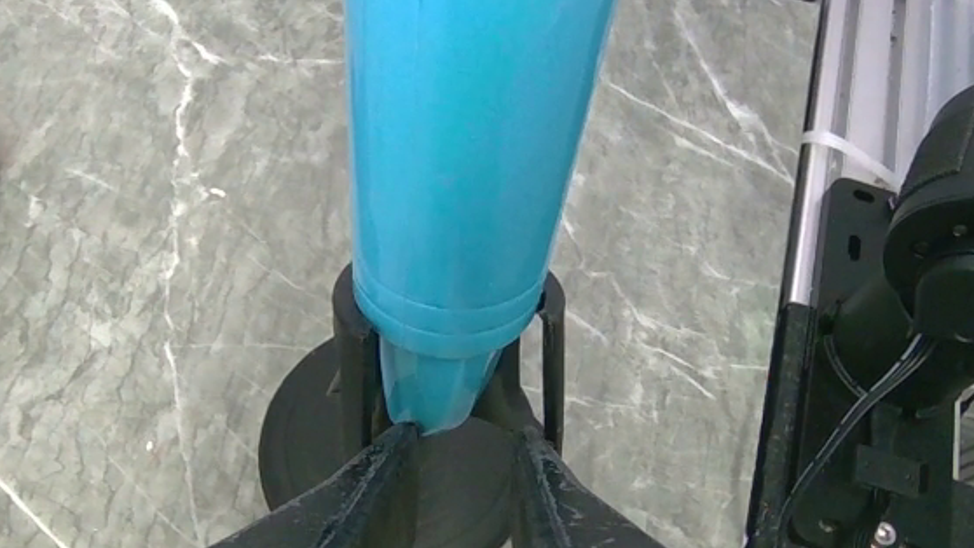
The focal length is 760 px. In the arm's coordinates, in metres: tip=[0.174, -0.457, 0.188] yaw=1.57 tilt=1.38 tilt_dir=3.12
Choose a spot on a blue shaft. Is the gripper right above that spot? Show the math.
Blue shaft: at (479, 6)
Going straight down, the gripper lands at: (459, 438)
Error right in the picture ≈ -0.004 m
Error up in the picture ≈ 0.018 m
Picture right, in the arm's axes = (cos(yaw), sin(yaw)) = (cos(1.57), sin(1.57)) = (0.001, 1.000)
Picture up, in the arm's axes = (-sin(yaw), cos(yaw)) = (-1.000, 0.001)
Move = error right × picture right + error up × picture up = -0.004 × (0.001, 1.000) + 0.018 × (-1.000, 0.001) = (-0.018, -0.004) m
Target = tip + move = (0.174, -0.457) + (-0.018, -0.004) = (0.156, -0.461) m
Distance to move = √((-0.018)² + (-0.004)²) = 0.018 m
Lined up (within 0.02 m)? 0.018 < 0.02, so yes
